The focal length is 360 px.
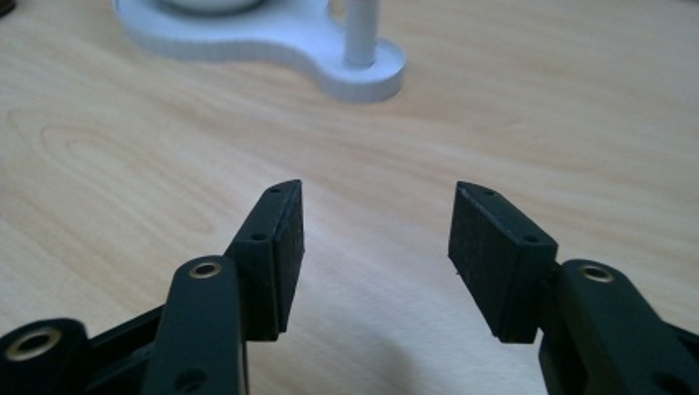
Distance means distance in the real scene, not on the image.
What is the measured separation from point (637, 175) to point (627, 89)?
0.305 feet

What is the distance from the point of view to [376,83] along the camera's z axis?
0.707ft

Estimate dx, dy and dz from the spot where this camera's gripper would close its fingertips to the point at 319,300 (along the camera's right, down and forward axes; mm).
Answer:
(-20, 33, 26)

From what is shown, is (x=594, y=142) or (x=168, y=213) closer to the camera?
(x=168, y=213)

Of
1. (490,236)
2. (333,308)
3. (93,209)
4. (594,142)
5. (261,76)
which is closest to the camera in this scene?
(490,236)

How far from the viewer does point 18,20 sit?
0.892ft

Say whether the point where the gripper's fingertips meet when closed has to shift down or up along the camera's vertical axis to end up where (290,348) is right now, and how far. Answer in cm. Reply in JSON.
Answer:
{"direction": "down", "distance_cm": 4.7}

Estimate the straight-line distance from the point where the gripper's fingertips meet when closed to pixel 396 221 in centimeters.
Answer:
5.4

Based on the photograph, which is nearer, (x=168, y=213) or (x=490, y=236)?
(x=490, y=236)

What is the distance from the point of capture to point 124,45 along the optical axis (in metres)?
0.256

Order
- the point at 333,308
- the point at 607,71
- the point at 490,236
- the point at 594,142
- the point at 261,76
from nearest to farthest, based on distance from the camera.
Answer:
the point at 490,236, the point at 333,308, the point at 594,142, the point at 261,76, the point at 607,71

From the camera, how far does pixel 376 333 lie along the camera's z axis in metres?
0.131

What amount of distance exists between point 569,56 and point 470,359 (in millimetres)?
258

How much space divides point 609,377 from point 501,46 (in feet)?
0.936

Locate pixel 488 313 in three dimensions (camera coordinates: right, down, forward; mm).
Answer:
(32, 27, 83)

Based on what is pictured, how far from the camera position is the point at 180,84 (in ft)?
0.746

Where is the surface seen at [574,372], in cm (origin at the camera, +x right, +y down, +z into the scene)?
(3.9, 3.1, 6.2)

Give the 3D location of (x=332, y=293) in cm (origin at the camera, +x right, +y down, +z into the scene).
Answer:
(-0.7, 3.8, 14.0)

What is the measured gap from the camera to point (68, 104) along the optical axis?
209 mm

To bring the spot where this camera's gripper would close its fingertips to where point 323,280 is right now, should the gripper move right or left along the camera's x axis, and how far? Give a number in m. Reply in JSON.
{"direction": "left", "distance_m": 0.019}

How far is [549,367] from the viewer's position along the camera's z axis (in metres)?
0.068

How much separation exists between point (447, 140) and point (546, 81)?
10.8 cm

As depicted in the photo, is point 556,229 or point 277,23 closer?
point 556,229

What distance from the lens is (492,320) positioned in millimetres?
81

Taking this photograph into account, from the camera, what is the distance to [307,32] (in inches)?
9.81

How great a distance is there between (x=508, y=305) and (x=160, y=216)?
146 mm

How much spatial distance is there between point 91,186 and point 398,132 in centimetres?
15.9
